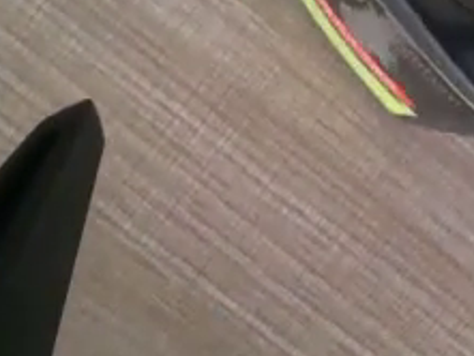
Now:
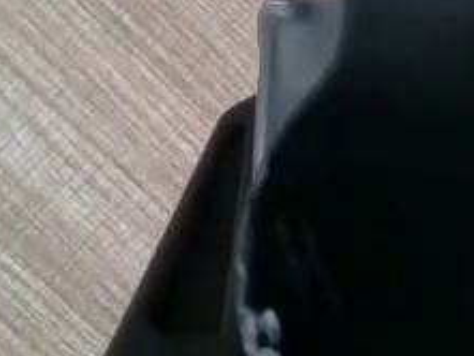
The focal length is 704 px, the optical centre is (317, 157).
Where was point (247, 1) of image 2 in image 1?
out of view
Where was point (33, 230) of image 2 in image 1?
out of view
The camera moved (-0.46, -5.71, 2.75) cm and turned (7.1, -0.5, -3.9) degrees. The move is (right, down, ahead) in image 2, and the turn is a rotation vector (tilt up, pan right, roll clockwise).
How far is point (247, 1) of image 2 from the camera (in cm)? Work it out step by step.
Same point in image 1: out of view, so can't triangulate
Depth by eye ≈ 18.6 cm
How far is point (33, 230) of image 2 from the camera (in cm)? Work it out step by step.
Same point in image 1: out of view, so can't triangulate
Depth by eye ≈ 17.8 cm
